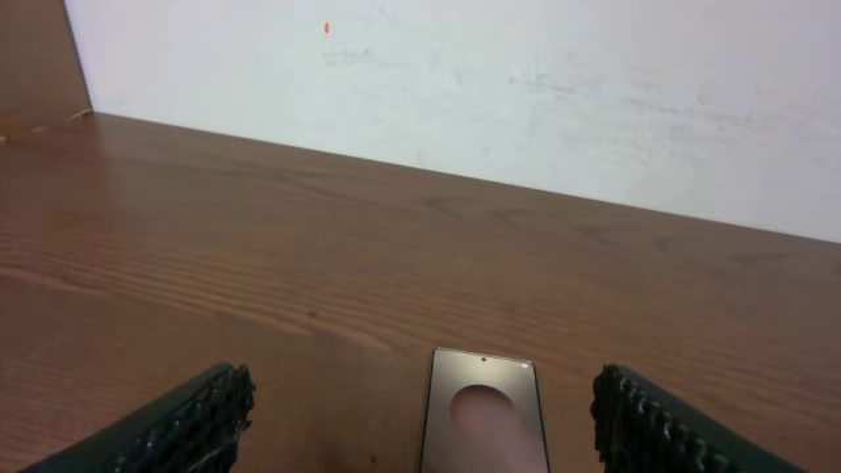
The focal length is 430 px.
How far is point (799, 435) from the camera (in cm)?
30.8
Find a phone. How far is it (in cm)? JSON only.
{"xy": [482, 426], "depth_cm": 27.4}
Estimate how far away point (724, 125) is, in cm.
55.0
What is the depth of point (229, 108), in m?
0.598
